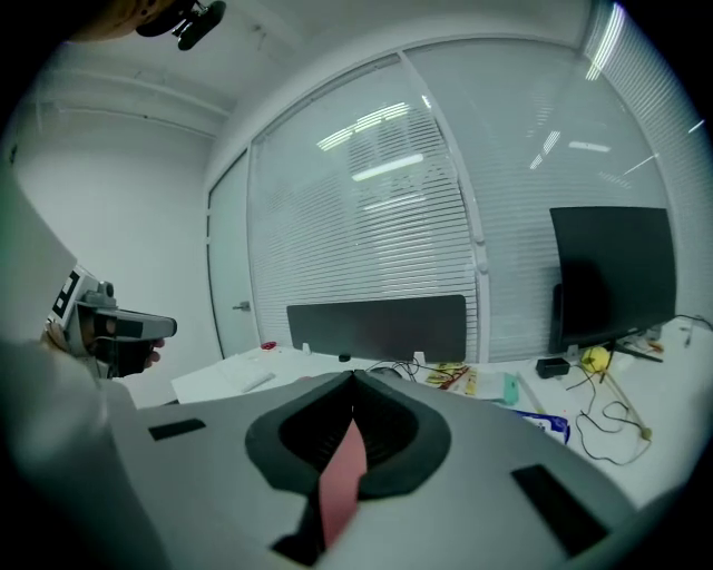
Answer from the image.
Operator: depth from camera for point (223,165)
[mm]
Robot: 1176
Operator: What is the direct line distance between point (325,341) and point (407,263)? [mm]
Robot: 480
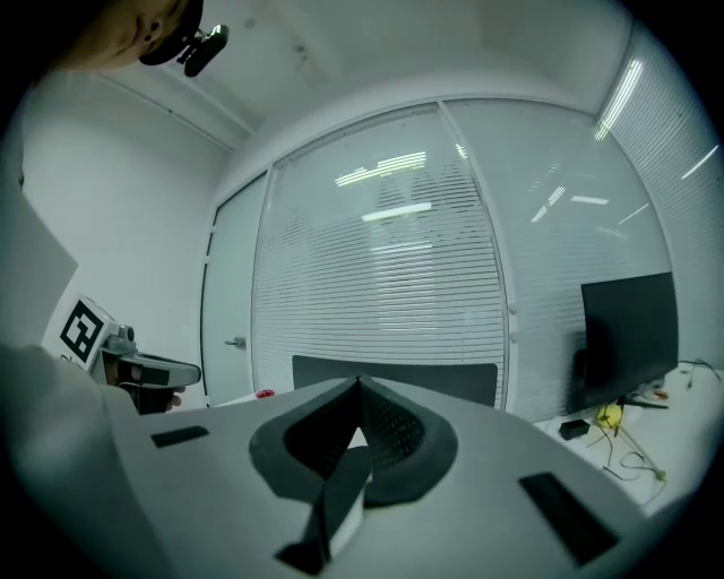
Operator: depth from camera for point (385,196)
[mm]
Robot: 687
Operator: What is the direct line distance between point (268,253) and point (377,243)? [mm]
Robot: 654
